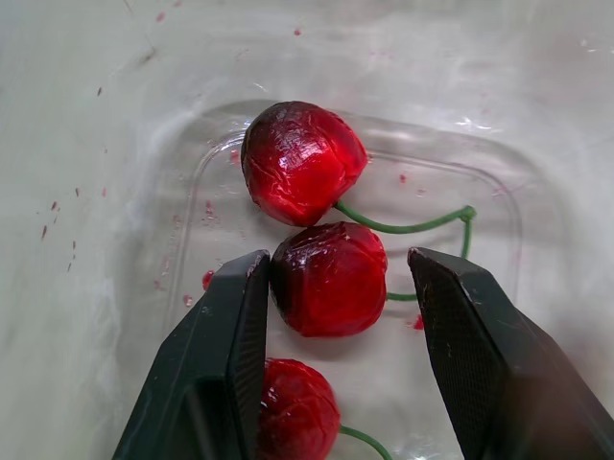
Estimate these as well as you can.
Would you say the red cherry located at 303,157 is narrower than 12 millimetres? (yes/no) Answer: no
camera frame: the location of the red cherry located at 303,157 relative to the green stem located at 343,430, as left/right, up/down, forward/back distances? Use millimeters. Positive means right and up and forward. Answer: -11, 74, -16
